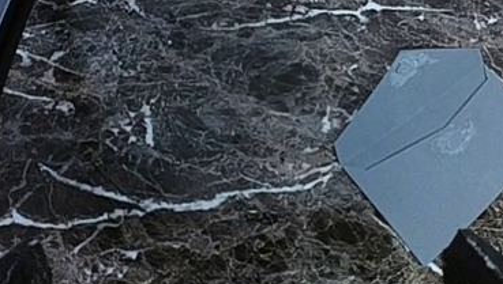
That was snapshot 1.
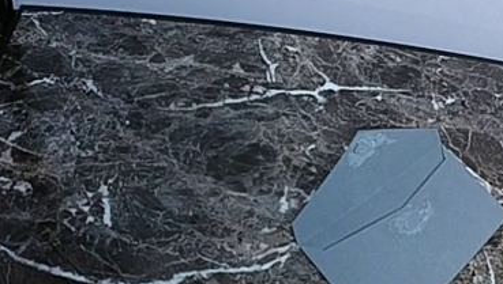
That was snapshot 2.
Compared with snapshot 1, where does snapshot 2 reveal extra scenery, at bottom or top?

top

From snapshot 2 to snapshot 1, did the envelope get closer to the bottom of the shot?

no

